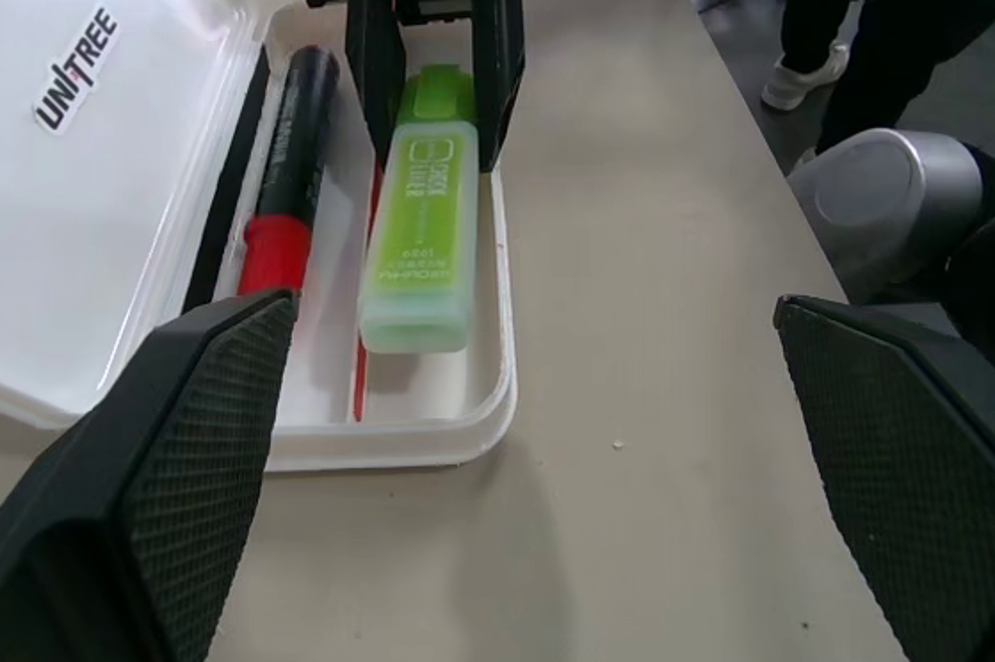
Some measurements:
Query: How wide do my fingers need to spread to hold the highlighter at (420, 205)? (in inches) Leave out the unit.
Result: 1.0
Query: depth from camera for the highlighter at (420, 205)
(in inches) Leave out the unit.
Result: 6.9
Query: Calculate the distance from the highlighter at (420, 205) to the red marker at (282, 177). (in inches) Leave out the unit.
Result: 1.9
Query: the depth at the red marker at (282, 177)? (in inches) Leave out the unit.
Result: 7.9
